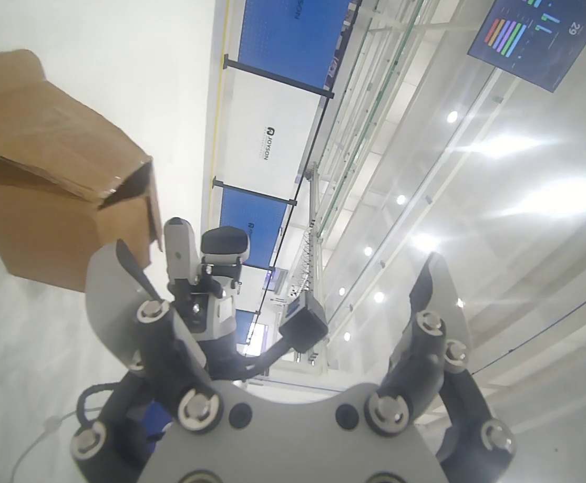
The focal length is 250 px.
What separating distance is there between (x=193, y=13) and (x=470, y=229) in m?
6.014

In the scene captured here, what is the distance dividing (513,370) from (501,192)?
3850 mm

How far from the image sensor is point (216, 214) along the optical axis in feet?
12.659

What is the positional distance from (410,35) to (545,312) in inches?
240.92

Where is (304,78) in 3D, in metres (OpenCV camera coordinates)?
(0.123, -1.741, 2.648)

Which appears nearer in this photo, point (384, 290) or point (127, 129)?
point (127, 129)

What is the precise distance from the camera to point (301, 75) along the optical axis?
2632 millimetres

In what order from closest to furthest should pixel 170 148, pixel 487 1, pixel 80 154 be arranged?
1. pixel 80 154
2. pixel 170 148
3. pixel 487 1

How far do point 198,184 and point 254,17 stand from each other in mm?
2698

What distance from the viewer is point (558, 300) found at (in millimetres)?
4289

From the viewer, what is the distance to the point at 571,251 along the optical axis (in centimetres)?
398.8

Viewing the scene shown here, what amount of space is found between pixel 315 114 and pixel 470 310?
5724 mm

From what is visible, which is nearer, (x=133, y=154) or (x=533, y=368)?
(x=133, y=154)

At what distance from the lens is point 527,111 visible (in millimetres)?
3722

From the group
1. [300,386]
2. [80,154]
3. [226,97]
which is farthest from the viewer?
[300,386]

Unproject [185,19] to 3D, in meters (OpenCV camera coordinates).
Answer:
(-0.152, -0.312, 0.337)

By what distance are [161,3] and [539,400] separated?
8.397 m

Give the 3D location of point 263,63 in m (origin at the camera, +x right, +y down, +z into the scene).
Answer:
(-0.310, -1.871, 2.594)

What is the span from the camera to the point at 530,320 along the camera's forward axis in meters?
4.775

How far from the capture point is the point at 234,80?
274.0cm

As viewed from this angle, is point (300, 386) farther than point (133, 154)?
Yes

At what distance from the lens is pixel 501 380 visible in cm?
538.7

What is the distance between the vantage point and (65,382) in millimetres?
267
